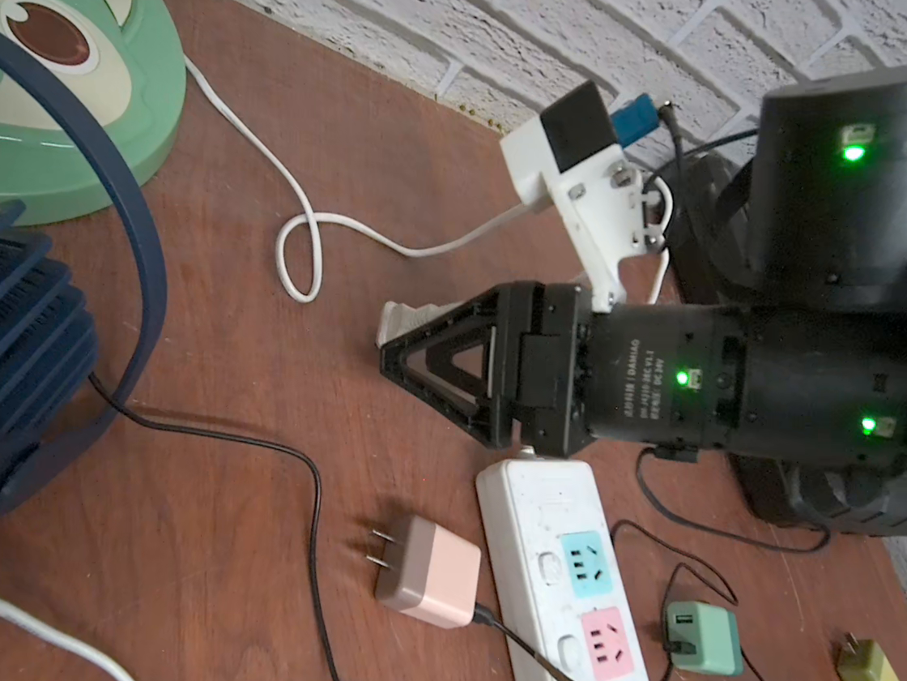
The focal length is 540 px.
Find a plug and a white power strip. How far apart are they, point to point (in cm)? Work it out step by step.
Plug: at (429, 573), depth ≈ 25.9 cm
White power strip: at (548, 536), depth ≈ 30.6 cm
Gap across the image ≈ 6.9 cm
Depth gap = 30.6 - 25.9 = 4.7 cm
Distance = sqrt(gap across the image^2 + depth gap^2) = sqrt(6.9^2 + 4.7^2) = 8.3 cm
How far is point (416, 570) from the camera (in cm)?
25.7
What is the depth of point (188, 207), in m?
0.290
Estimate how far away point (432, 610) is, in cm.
25.8
